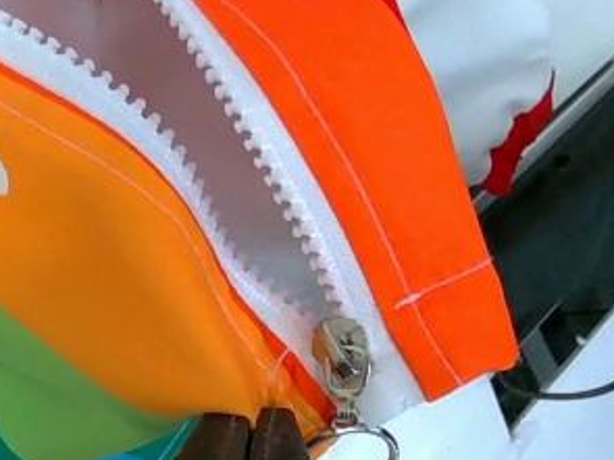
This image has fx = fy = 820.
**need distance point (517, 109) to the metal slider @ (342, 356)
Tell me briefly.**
Estimated: 30.2cm.

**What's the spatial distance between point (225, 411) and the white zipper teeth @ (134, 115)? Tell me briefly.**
Roughly 5.3cm.

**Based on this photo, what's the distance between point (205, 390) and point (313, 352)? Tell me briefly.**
About 2.2cm apart.

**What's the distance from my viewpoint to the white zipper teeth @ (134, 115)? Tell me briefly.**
Depth: 14.3cm.

